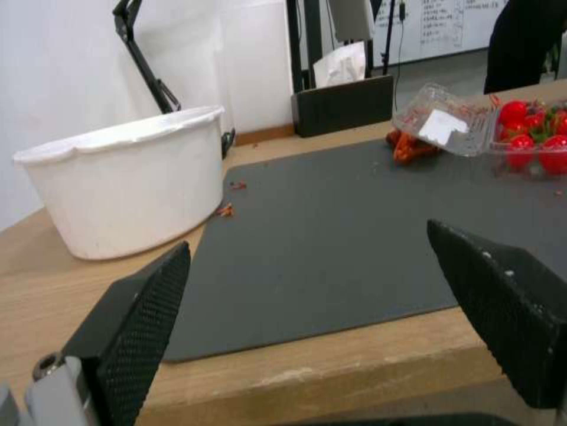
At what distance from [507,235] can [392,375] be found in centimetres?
14.1

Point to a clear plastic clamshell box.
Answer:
[473,126]

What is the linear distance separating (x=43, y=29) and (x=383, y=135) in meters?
0.78

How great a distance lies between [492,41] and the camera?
1.74 metres

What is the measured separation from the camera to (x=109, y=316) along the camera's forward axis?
0.265 feet

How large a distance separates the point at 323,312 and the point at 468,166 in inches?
10.50

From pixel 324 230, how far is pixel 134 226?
0.18 metres

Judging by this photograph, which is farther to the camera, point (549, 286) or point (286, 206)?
point (286, 206)

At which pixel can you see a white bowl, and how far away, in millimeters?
(124, 178), 261 millimeters

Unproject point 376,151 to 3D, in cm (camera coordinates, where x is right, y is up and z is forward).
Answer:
(15.3, 7.7, 46.2)

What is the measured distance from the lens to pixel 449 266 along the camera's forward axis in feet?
0.34

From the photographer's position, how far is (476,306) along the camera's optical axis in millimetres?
91

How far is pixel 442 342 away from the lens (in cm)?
14.4

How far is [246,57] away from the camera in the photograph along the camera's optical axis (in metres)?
0.66

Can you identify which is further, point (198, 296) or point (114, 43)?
point (114, 43)

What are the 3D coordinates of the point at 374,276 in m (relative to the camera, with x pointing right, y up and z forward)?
(0.063, -0.032, 0.196)

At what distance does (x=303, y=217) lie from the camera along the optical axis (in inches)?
11.73

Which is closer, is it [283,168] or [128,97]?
[283,168]

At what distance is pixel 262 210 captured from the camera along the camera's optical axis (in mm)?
329
